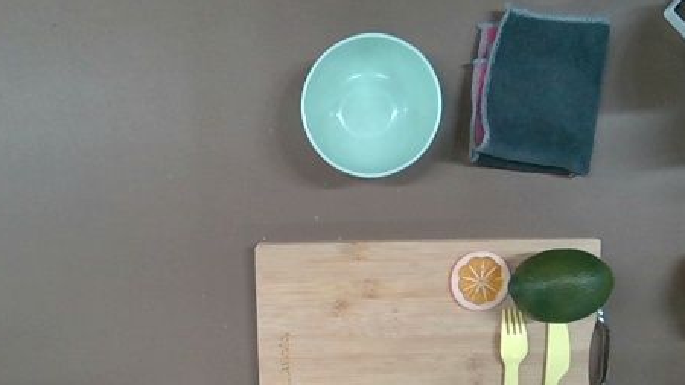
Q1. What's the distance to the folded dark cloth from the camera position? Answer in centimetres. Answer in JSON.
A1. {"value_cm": 53.1}

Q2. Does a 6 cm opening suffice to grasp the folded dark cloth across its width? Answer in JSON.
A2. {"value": false}

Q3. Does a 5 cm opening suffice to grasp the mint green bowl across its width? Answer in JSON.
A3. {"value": false}

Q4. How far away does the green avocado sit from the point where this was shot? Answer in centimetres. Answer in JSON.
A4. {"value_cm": 50.3}

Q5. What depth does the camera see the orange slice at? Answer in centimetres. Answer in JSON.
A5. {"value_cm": 55.9}

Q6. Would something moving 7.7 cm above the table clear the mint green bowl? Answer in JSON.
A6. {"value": true}

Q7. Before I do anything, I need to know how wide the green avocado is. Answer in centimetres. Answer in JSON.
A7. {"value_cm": 8.5}

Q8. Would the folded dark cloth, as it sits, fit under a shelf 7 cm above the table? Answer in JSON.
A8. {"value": true}

